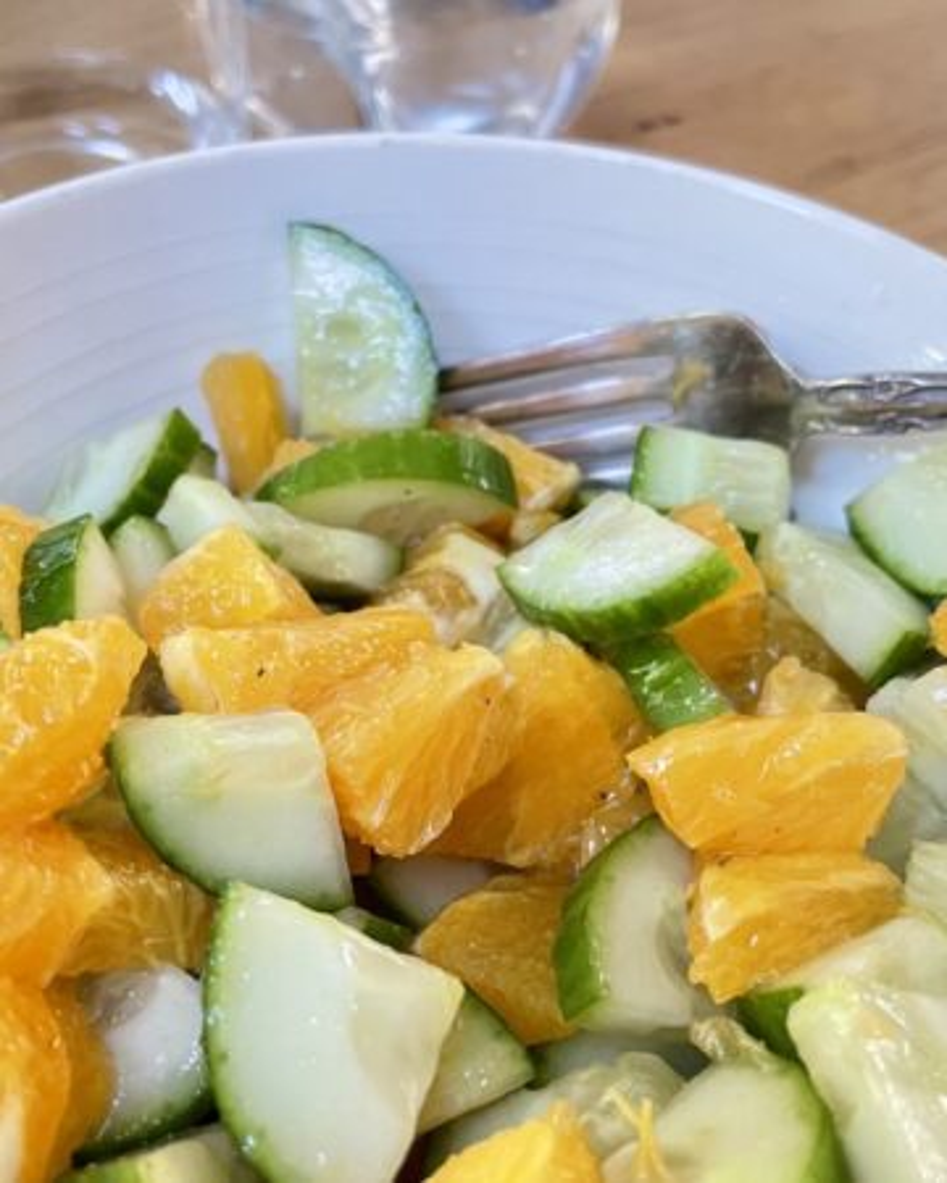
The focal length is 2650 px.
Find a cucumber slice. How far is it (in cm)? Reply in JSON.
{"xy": [395, 485], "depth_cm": 36.8}
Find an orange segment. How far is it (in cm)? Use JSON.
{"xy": [774, 782], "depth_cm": 31.4}
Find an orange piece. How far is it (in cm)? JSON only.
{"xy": [285, 658], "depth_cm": 32.7}
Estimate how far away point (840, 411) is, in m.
0.383
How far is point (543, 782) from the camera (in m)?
0.333
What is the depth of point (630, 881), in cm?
32.0
